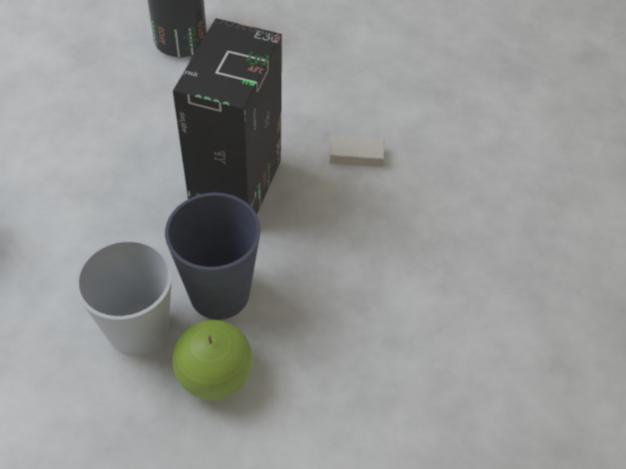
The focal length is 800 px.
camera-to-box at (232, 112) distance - 672 millimetres.
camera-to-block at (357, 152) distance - 853 millimetres.
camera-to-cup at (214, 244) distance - 746 millimetres.
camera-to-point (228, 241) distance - 742 millimetres.
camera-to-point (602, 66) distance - 969 millimetres.
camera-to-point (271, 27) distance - 986 millimetres.
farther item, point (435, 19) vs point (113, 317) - Point (435, 19).
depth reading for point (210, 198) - 702 millimetres.
